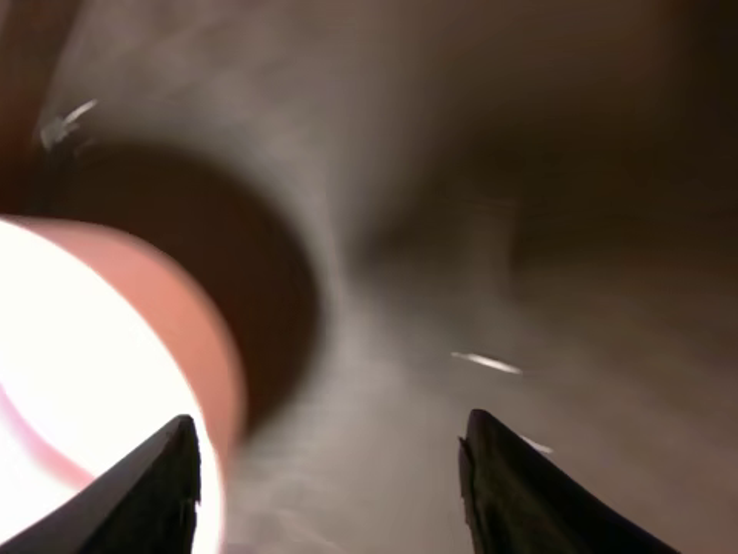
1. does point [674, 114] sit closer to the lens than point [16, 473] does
Yes
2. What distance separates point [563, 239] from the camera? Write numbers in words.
Thirteen centimetres
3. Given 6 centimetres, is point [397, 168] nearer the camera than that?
No
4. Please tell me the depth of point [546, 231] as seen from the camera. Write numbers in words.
Thirteen centimetres
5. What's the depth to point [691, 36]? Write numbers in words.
Twelve centimetres
